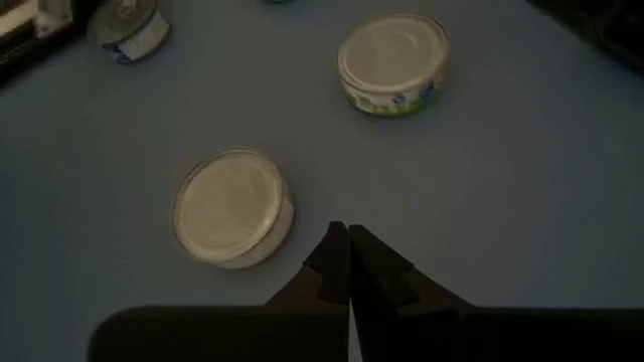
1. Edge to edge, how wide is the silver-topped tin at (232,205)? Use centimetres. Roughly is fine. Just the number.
8
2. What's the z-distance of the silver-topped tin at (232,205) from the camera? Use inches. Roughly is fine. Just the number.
9
